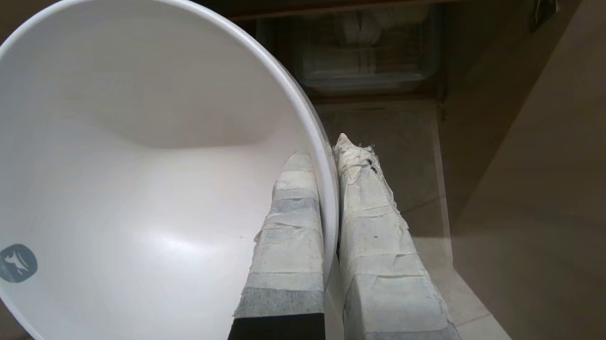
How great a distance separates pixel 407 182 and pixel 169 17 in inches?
41.21

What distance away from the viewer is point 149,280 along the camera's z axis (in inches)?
6.50

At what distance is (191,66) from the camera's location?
14.4 cm

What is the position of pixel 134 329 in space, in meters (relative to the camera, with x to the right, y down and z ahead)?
(-0.064, 0.061, 0.151)

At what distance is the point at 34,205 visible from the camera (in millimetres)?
147

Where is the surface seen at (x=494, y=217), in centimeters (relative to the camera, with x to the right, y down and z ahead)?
(28.6, 7.1, 60.7)

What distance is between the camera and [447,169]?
0.988 metres

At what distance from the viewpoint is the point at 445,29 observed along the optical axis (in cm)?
82.7

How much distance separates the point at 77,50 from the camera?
13.3cm

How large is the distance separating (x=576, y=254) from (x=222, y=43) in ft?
1.201

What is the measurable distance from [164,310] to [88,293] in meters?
0.029

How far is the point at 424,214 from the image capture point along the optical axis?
1.105 m

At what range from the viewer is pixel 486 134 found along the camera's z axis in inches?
23.47

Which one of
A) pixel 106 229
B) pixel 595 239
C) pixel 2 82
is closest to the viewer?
pixel 2 82

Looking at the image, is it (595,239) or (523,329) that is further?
(523,329)

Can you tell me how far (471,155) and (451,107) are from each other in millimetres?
170

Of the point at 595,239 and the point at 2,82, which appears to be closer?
the point at 2,82

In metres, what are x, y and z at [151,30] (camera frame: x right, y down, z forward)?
(-0.049, -0.045, 0.131)

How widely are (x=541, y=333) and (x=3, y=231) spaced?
520mm

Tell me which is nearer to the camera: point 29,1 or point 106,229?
point 106,229

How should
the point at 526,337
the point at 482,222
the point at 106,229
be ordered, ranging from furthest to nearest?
1. the point at 482,222
2. the point at 526,337
3. the point at 106,229

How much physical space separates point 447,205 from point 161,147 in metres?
0.964

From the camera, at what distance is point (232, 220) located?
175 millimetres
